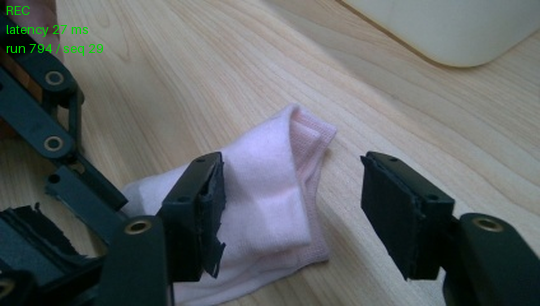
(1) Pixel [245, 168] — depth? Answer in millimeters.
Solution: I'd estimate 97 mm.
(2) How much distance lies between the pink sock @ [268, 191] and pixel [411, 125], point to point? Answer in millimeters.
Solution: My estimate is 85 mm.
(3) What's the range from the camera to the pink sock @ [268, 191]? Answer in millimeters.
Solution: 113 mm from the camera.
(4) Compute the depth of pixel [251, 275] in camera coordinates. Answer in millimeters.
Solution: Maybe 111 mm.
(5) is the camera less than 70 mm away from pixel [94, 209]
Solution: No
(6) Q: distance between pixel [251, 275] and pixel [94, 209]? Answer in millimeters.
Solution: approx 63 mm
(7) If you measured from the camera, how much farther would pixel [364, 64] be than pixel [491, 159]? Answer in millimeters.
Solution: I'd say 38 mm.
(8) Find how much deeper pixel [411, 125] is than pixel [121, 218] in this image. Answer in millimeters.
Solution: Depth difference is 45 mm.
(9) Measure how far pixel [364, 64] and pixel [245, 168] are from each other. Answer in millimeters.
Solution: They're about 113 mm apart.
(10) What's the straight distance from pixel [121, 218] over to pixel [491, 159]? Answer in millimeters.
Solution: 161 mm or so.
